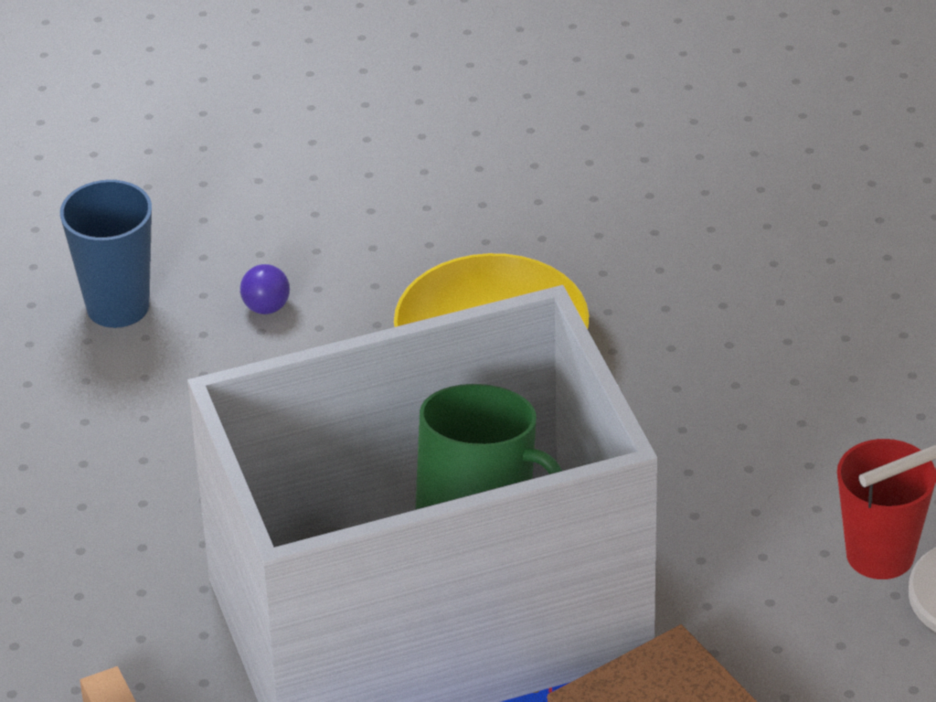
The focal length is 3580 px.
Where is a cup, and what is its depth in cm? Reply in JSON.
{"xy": [111, 249], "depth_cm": 298.1}
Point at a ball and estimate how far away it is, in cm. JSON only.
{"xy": [264, 289], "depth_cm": 303.4}
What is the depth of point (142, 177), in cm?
319.9
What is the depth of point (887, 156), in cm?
319.4
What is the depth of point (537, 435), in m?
2.840
